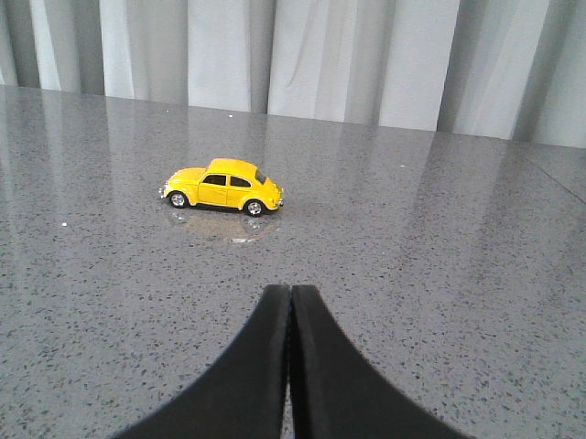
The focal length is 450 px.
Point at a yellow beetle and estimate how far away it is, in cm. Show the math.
Pixel: (233, 182)
Edges: (169, 179), (282, 191)
Apparent span = √((282 - 169)² + (191 - 179)²) = 114 px
Real span ≈ 10.3 cm
Distance = focal length · real span / apparent span = 450 · 10.3 / 114 = 40.7 cm
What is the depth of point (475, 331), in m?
0.292
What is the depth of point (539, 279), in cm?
35.9
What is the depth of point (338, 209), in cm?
43.8
